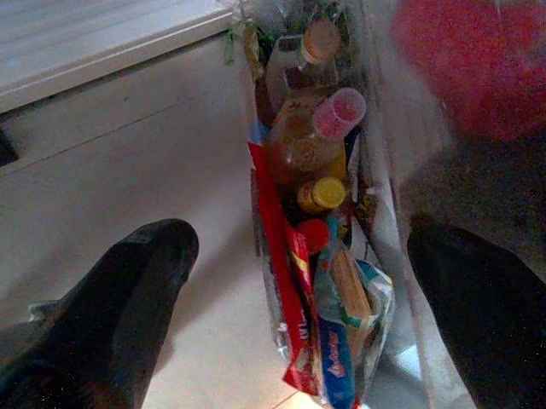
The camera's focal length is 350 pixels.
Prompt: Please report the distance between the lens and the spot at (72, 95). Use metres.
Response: 0.567 metres

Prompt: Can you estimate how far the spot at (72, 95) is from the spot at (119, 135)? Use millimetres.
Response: 95 millimetres

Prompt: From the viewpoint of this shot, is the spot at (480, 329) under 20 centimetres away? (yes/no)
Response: Yes

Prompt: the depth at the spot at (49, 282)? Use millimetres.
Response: 557 millimetres

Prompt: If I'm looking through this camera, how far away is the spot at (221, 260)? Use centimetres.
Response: 61.5 centimetres

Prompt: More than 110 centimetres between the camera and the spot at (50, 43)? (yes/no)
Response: No

